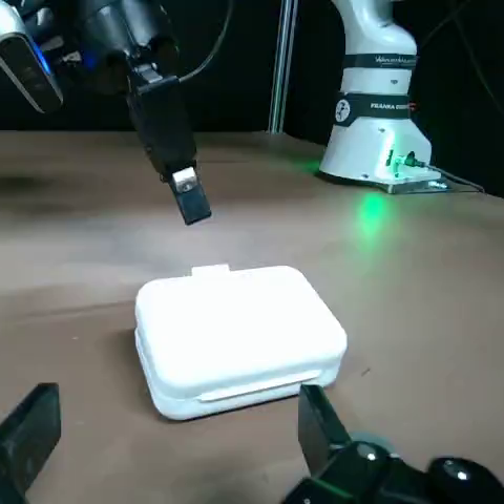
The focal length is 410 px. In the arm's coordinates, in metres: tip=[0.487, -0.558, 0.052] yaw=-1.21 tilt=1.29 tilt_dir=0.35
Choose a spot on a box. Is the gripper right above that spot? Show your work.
Box: pixel (233, 337)
Spot straight below the gripper: (181, 481)
Error right in the picture ≈ 0.024 m
Error up in the picture ≈ 0.054 m
Picture right, in the arm's axes = (cos(yaw), sin(yaw)) = (cos(-1.21), sin(-1.21)) = (0.353, -0.936)
Picture up, in the arm's axes = (-sin(yaw), cos(yaw)) = (0.936, 0.353)
Move = error right × picture right + error up × picture up = 0.024 × (0.353, -0.936) + 0.054 × (0.936, 0.353) = (0.059, -0.003) m
Target = tip + move = (0.487, -0.558) + (0.059, -0.003) = (0.546, -0.561) m
Distance to move = √(0.059² + (-0.003)²) = 0.059 m
Lined up (within 0.02 m)? 0.059 ≥ 0.02, so no
